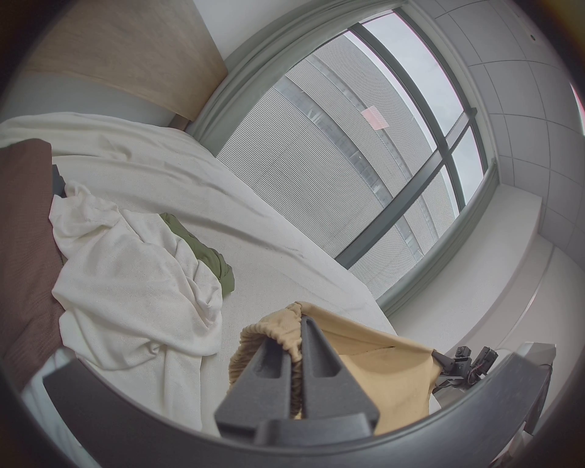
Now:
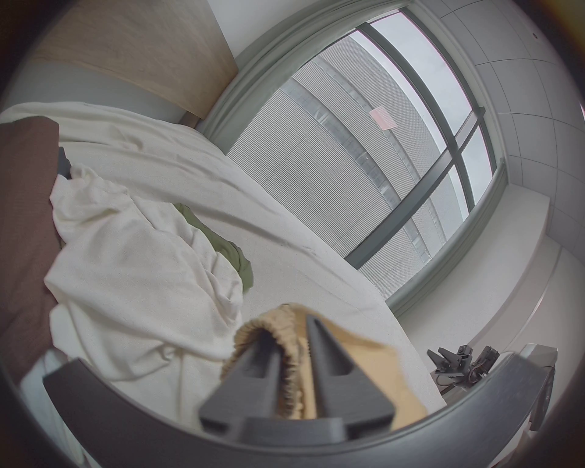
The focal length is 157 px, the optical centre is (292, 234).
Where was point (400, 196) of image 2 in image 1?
[393, 195]
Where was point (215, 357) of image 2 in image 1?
[194, 353]
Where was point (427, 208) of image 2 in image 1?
[419, 207]
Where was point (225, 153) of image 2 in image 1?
[215, 154]
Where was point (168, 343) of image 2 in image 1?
[154, 341]
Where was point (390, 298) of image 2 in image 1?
[381, 296]
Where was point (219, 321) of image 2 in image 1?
[199, 323]
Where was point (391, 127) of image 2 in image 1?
[383, 127]
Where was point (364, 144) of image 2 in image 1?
[354, 145]
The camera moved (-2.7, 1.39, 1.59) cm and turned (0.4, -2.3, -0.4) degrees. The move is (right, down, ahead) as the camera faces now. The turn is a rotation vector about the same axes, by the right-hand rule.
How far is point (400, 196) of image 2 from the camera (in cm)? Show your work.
Same point in image 1: (393, 195)
Lens distortion: too large to triangulate
Estimated depth ≈ 125.9 cm
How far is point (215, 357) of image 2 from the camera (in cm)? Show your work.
Same point in image 1: (194, 353)
Lens distortion: too large to triangulate
Estimated depth ≈ 9.7 cm
